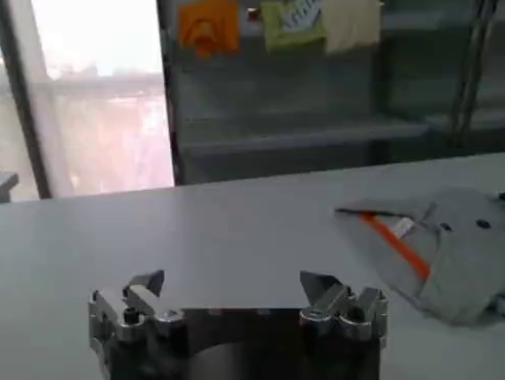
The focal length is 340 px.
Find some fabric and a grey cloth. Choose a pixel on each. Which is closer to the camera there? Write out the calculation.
Fabric: pixel (209, 16), depth ≈ 100.5 cm
Grey cloth: pixel (475, 241), depth ≈ 35.2 cm
Compare the depths: 35.2 < 100.5
Closer: grey cloth
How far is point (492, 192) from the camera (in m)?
0.515
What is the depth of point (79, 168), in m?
1.752
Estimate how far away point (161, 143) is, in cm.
171.9
